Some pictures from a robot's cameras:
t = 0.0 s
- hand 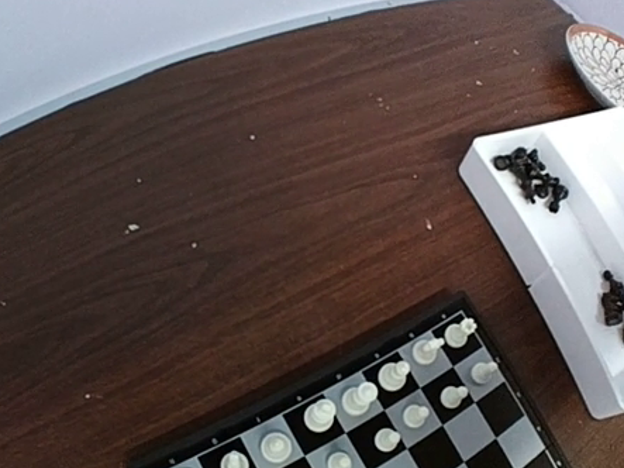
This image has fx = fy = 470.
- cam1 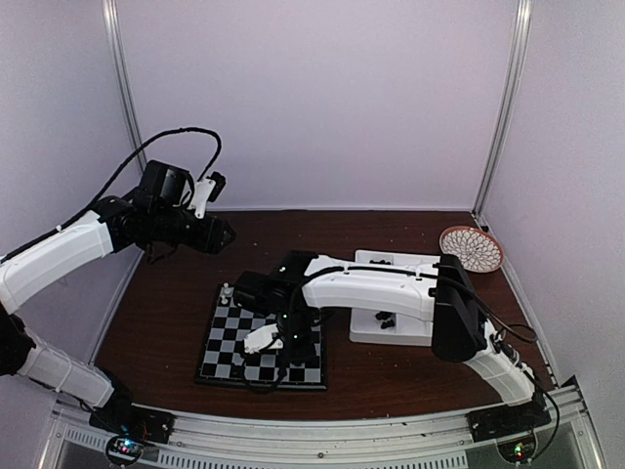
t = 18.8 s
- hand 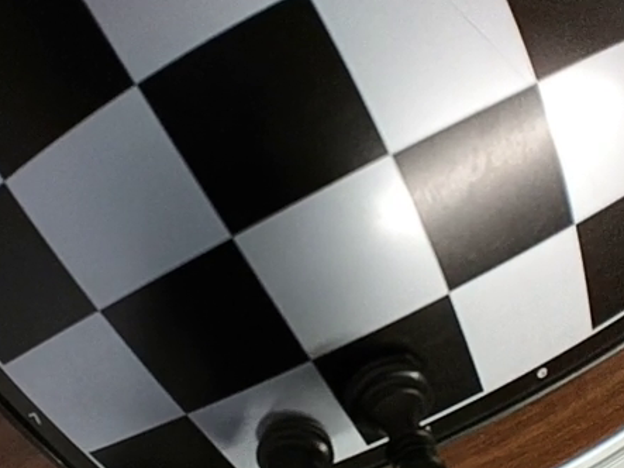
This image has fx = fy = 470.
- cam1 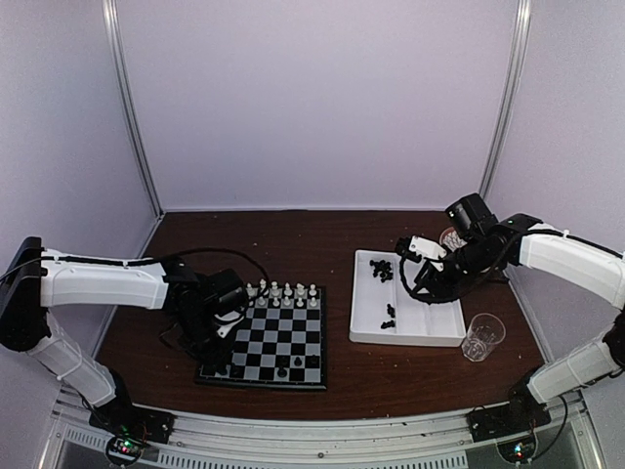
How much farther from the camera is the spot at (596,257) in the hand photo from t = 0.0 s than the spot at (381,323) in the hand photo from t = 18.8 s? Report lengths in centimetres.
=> 32.0
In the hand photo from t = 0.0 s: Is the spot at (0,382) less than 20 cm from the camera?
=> no
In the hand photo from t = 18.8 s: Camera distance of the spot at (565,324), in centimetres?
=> 10.1
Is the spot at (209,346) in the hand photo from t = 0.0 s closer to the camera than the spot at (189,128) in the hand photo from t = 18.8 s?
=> no
